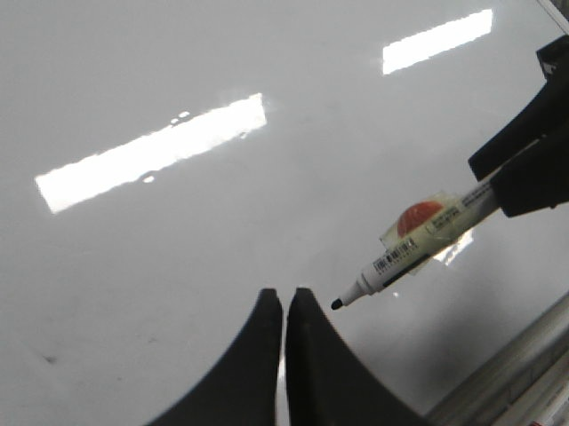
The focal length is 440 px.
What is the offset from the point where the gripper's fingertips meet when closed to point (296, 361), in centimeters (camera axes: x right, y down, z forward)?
(0.3, 0.0, -2.8)

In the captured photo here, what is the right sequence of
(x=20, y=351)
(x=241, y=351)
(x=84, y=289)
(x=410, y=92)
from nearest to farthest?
(x=241, y=351) → (x=20, y=351) → (x=84, y=289) → (x=410, y=92)

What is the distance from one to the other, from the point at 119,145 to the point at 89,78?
54 millimetres

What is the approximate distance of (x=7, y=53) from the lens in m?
0.286

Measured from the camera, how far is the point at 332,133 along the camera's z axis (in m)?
0.345

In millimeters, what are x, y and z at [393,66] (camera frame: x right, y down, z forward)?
(98, -117, 399)

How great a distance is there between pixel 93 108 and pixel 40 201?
71mm

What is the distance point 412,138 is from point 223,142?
0.533ft

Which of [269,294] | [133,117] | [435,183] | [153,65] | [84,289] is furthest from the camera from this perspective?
[435,183]

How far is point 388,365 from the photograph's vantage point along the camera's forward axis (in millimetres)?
283

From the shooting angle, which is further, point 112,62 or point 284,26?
point 284,26

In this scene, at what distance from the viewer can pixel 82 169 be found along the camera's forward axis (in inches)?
10.70

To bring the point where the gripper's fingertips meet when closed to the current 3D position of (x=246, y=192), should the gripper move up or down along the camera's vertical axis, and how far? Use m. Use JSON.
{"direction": "up", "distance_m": 0.035}

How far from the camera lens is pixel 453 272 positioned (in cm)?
32.8

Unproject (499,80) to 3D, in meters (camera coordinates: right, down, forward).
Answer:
(0.211, -0.114, 0.437)

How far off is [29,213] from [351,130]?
9.13 inches

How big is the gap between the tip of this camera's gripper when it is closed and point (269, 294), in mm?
12

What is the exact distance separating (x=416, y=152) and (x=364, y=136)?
1.86 inches

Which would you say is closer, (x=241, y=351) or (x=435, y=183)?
(x=241, y=351)

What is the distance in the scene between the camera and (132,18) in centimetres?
32.8

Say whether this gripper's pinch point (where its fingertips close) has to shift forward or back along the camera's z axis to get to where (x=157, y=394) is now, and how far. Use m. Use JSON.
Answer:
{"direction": "forward", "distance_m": 0.119}

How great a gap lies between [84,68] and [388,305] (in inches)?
10.33

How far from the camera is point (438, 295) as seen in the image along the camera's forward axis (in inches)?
12.43

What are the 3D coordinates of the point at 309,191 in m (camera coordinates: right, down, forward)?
(0.018, -0.003, 0.317)

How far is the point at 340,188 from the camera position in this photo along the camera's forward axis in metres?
0.326

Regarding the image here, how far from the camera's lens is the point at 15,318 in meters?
0.230

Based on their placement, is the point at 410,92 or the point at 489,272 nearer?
the point at 489,272
